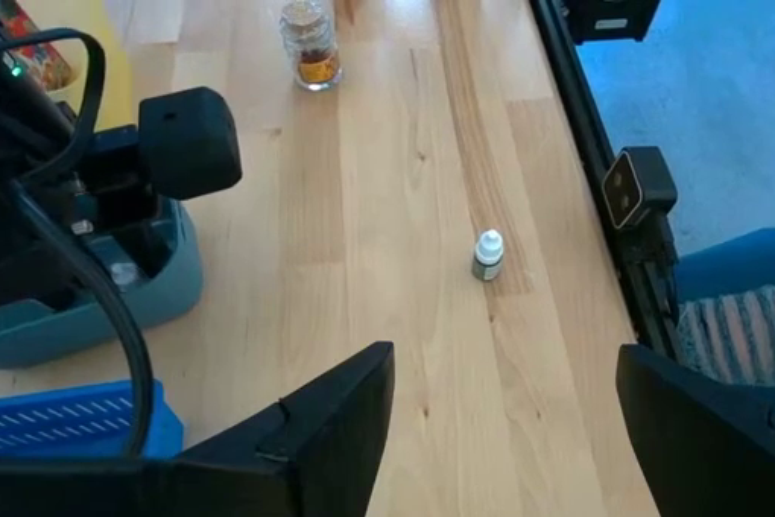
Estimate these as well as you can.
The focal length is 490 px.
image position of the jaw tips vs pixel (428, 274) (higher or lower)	lower
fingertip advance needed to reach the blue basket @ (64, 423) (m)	0.126
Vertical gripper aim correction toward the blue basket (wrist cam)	down
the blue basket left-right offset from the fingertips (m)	0.227 to the left
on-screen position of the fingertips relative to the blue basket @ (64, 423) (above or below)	above
